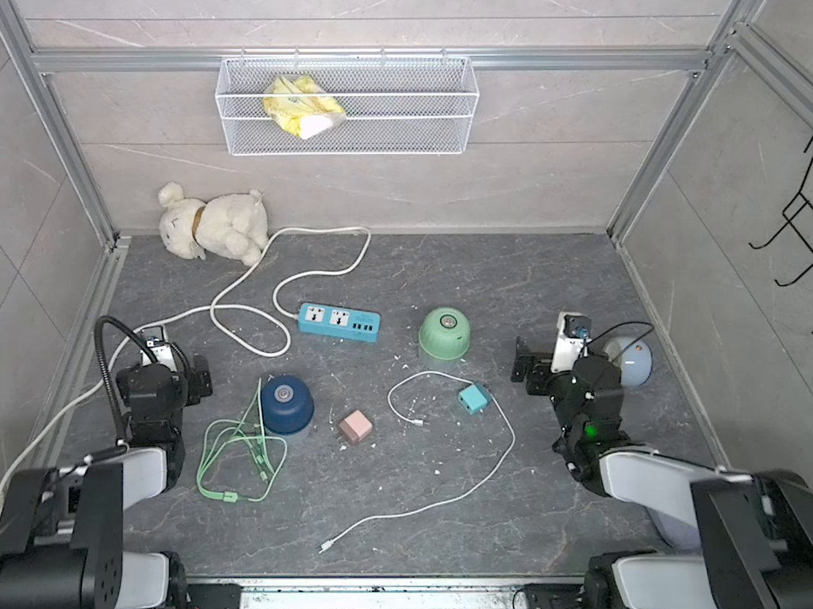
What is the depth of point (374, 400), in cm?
96.5
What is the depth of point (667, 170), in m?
1.107
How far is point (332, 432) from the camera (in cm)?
92.8
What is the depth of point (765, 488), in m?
0.488
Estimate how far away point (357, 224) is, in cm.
126.3
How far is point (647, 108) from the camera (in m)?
1.029
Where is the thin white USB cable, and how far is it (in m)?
(502, 413), 0.946 m
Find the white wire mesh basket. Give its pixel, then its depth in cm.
(390, 98), 92.8 cm
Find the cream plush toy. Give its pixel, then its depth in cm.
(240, 235), 110.7 cm
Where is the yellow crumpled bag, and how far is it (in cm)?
(301, 105), 86.5 cm
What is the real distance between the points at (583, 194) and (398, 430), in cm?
69.3
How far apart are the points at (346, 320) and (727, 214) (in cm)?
70.6
